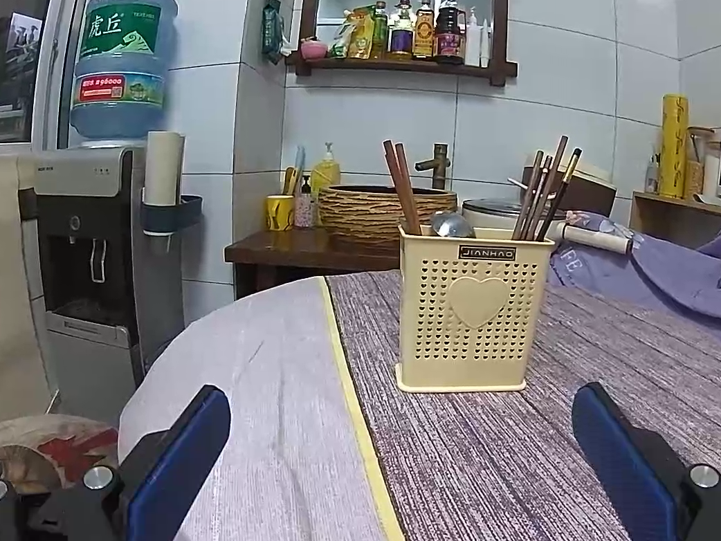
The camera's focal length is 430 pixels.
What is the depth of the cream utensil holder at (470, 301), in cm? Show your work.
Physical span ≈ 13.2 cm
Edges: (400, 308), (538, 313)
Apparent span = √((538 - 400)² + (313 - 308)²) = 138 px
Depth = focal length × physical span / apparent span = 430 × 13.2 / 138 = 41.1 cm
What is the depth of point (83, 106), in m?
0.747
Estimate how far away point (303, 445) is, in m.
0.305
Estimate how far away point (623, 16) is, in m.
1.245
